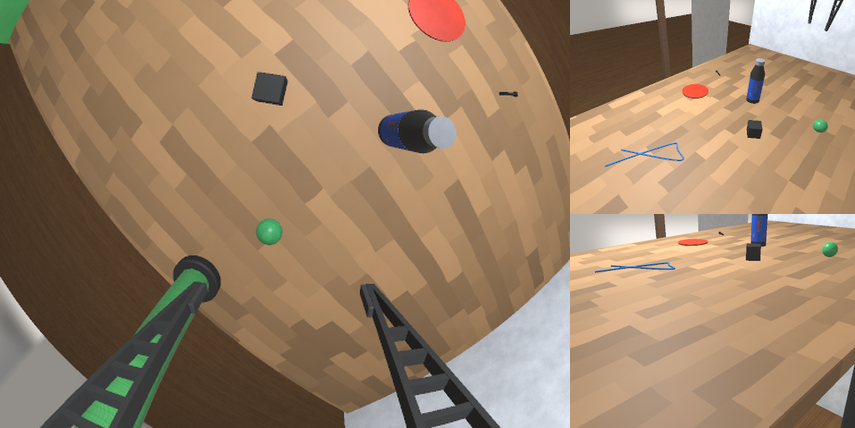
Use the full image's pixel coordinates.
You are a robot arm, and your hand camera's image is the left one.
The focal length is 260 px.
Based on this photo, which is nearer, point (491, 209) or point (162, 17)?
point (162, 17)

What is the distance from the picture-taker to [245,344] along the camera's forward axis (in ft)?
1.630

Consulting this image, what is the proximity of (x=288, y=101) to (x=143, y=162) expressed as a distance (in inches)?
10.25

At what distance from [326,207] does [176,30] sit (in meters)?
0.380

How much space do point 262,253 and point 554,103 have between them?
2.086ft

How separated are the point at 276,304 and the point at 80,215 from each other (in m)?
1.910

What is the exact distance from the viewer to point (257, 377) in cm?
186.3

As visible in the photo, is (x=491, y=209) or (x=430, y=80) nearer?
(x=430, y=80)

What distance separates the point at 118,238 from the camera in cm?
157.5

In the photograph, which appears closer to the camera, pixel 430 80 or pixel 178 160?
pixel 430 80

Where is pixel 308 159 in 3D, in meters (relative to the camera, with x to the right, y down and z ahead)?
(0.033, -0.079, 0.371)

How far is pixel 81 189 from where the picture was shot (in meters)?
1.494

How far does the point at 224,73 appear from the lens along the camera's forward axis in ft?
1.124

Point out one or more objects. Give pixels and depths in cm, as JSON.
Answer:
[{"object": "coaster", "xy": [436, 14], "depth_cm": 27.0}, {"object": "bottle", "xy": [416, 131], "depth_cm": 22.2}, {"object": "ball", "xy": [269, 231], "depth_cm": 37.0}, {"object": "block", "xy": [269, 89], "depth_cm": 31.1}]

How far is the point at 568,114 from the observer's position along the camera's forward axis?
3.095ft

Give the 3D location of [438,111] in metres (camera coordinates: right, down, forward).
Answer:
(0.225, -0.158, 0.325)

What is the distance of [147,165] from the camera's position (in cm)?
39.8

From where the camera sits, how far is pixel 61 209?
1573 mm
